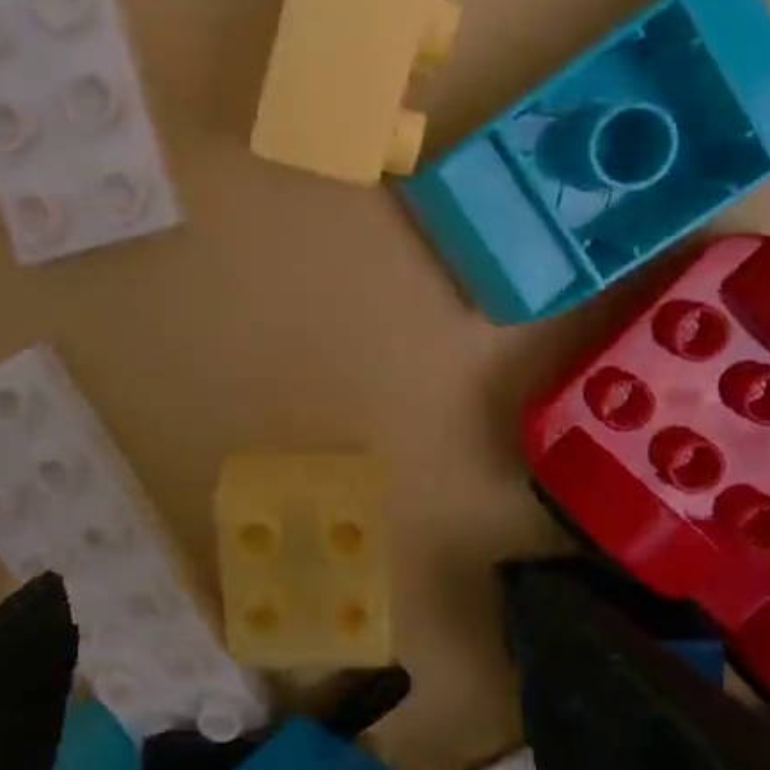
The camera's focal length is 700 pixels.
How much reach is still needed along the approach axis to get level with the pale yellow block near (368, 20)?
Close to 3.6 cm.

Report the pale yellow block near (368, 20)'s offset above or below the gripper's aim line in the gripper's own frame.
Move 7.2 cm up.

